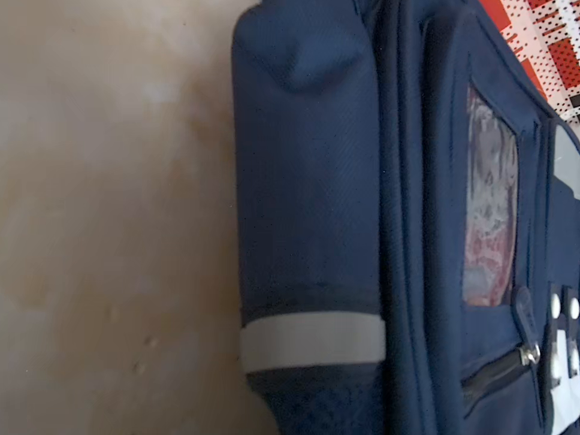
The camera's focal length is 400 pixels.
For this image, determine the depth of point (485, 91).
The distance from the camera to point (485, 91) is 17.4 cm.
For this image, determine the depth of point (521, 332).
The distance from the camera to point (521, 332) is 18.7 cm.
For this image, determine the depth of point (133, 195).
The distance from the camera to point (133, 195) is 12.5 cm.
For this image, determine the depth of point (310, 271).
The distance from the camera to point (310, 271) is 9.5 cm.
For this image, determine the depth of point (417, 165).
The distance from the camera to point (417, 165) is 12.2 cm.
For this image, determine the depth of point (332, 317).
The distance from the camera to point (332, 317) is 9.3 cm.
